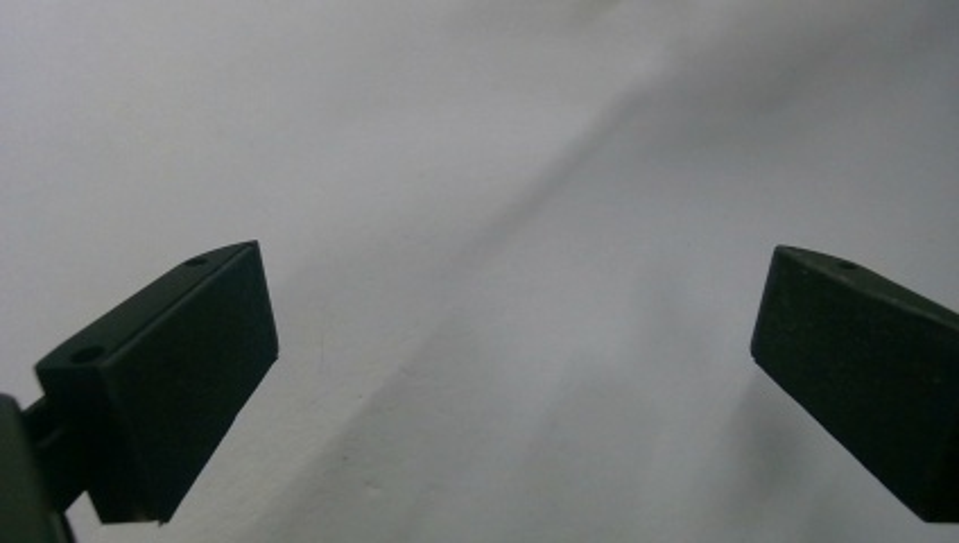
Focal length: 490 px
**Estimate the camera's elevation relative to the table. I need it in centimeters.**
12.0 centimeters

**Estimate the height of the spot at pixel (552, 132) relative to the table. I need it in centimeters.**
0.0 centimeters

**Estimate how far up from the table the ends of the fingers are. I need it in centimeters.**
2.5 centimeters

